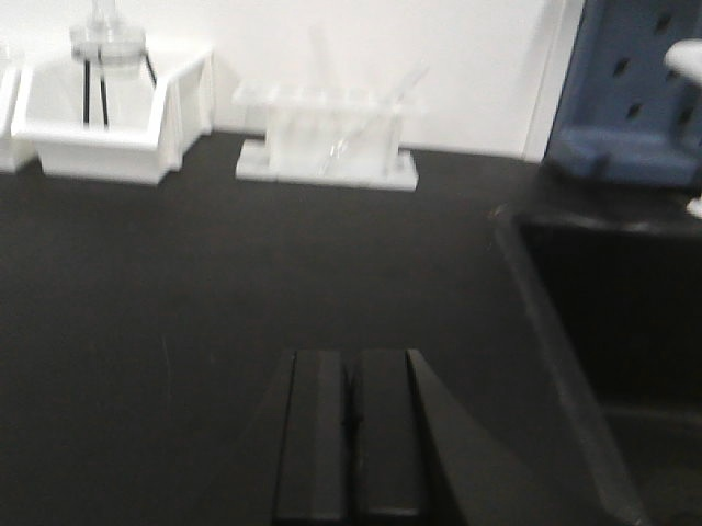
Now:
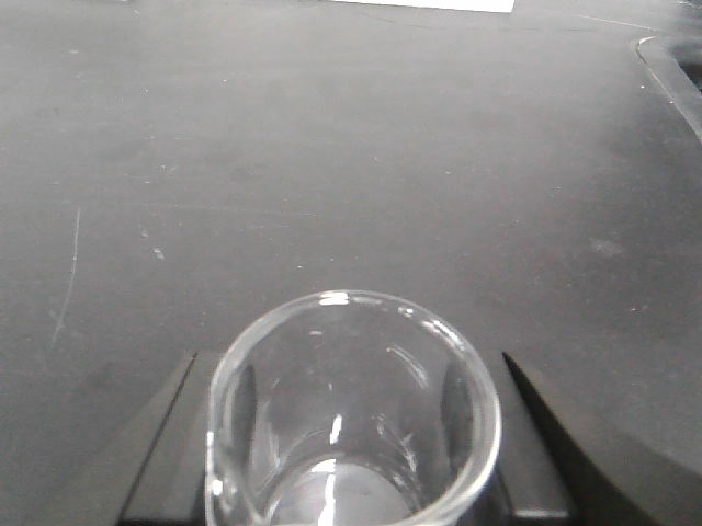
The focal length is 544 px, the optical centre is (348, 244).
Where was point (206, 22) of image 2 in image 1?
[215, 202]
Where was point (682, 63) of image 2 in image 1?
[518, 227]
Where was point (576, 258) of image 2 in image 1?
[435, 354]
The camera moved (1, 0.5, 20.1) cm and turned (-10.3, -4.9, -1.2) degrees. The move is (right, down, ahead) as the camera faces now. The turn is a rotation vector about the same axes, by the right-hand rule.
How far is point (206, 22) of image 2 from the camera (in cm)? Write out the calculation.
In image 1: (215, 202)
Lens distortion: small
Without the rotation = (215, 202) rotated by (10.3, 4.9, 1.2) degrees = (262, 100)
Parallax in y = 100 - 22 = 78 px
Pixels from centre = 100 - 244 = -144 px
Depth = (focal length * move down - pixels from centre * move ahead) / parallax = (544 * 0.5 - (-144) * 20.1) / 78 = (272 - (-2894.4)) / 78 = 3166.4 / 78 = 40.6 cm
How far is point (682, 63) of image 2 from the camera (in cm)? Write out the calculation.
In image 1: (518, 227)
Lens distortion: small
Without the rotation = (518, 227) rotated by (10.3, 4.9, 1.2) degrees = (577, 130)
Parallax in x = 577 - 682 = -105 px
Pixels from centre = 577 - 348 = 229 px
Depth = (focal length * move right - pixels from centre * move ahead) / parallax = (544 * 1 - 229 * 20.1) / (-105) = (544 - 4602.9) / (-105) = -4058.9 / (-105) = 38.7 cm
